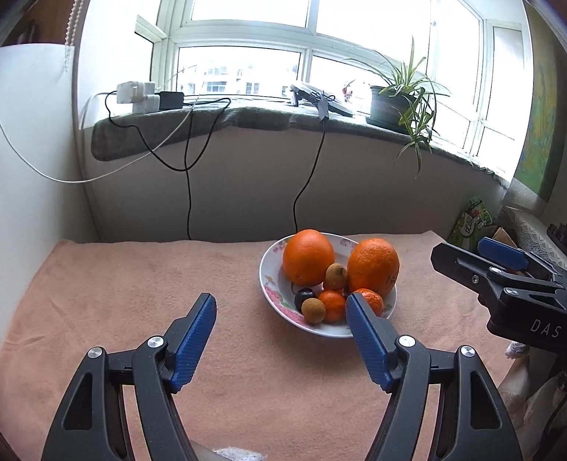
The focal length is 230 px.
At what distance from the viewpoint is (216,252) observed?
0.330 m

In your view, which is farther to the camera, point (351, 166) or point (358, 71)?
point (358, 71)

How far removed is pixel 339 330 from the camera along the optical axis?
0.696 feet

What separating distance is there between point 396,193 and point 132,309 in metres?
0.629

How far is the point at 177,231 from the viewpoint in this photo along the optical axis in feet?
1.532

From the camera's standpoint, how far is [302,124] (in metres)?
0.411

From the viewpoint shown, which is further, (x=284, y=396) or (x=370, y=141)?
(x=370, y=141)

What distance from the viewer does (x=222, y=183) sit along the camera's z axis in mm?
435

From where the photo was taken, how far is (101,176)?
363mm

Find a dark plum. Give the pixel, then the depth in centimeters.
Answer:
(304, 295), 24.7 centimeters

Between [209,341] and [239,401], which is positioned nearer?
[239,401]

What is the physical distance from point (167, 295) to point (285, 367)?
0.165 meters

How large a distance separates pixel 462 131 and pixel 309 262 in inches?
80.88

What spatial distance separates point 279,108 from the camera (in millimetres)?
416

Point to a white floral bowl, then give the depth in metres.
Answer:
(267, 283), 0.258 metres

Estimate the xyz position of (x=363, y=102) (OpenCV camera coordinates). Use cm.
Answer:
(44.5, -71.2, 106.2)

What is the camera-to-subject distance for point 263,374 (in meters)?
0.189

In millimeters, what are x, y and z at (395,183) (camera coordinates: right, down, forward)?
(293, -124, 538)

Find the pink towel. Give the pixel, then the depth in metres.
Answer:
(138, 280), 0.258 metres

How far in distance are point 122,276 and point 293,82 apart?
2.572 feet
